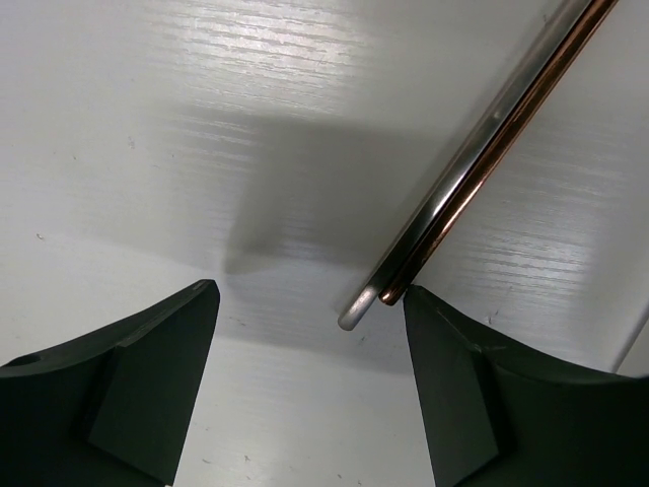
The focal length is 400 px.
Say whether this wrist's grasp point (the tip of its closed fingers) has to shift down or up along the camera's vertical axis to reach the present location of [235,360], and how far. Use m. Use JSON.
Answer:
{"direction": "down", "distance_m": 0.035}

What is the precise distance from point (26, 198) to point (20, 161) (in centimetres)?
1.5

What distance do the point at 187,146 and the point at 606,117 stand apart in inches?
5.12

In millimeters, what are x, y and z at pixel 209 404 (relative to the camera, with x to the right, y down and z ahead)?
(-58, 79, 200)

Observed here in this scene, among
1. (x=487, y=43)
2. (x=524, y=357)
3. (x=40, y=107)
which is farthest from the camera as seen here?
(x=40, y=107)

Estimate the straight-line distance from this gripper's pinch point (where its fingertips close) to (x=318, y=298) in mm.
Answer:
10

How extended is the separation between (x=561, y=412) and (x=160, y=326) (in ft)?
0.289

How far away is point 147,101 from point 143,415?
0.317ft

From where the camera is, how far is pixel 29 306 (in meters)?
0.186

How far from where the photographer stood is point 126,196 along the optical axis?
0.489 ft

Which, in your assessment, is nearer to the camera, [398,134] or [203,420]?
[398,134]

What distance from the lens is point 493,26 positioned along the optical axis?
4.19 inches

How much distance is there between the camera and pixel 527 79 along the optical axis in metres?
0.111

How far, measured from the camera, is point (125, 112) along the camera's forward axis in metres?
0.133

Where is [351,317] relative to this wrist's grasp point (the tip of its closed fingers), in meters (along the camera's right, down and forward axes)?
(0.017, 0.011, 0.011)

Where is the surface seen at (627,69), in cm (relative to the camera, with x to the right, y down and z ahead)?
(8.2, -4.8, 10.7)

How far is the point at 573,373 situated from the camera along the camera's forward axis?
0.066 metres

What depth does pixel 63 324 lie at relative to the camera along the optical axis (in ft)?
0.617

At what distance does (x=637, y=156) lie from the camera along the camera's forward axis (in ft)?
0.383

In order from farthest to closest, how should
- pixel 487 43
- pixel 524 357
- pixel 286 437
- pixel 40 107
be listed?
pixel 286 437 > pixel 40 107 > pixel 487 43 > pixel 524 357

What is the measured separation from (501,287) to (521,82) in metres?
0.070

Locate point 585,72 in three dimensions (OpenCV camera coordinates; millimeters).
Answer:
(72, -48, 108)

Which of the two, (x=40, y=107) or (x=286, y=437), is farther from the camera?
(x=286, y=437)

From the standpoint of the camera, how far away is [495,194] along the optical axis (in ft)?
0.421

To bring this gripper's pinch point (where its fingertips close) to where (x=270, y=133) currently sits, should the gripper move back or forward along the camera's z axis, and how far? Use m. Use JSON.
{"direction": "back", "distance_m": 0.020}

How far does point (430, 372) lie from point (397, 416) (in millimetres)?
83

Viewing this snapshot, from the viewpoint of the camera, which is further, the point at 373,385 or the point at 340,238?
the point at 373,385
